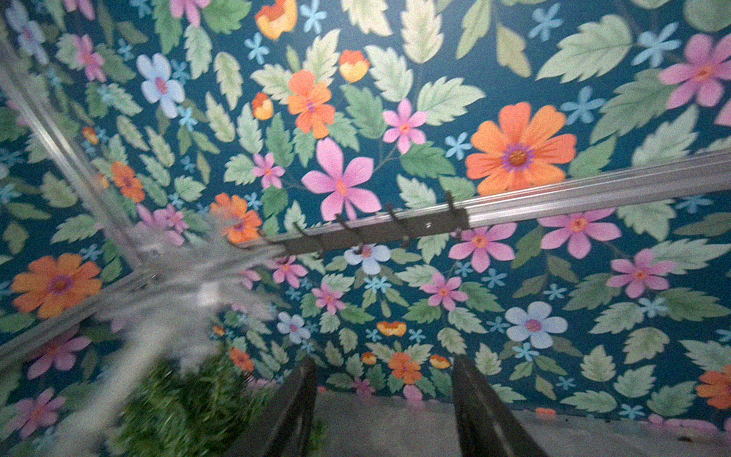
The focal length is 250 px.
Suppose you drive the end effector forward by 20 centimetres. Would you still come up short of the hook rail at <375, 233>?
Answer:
Yes.
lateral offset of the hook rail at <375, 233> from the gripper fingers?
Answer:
0.4 centimetres to the left.
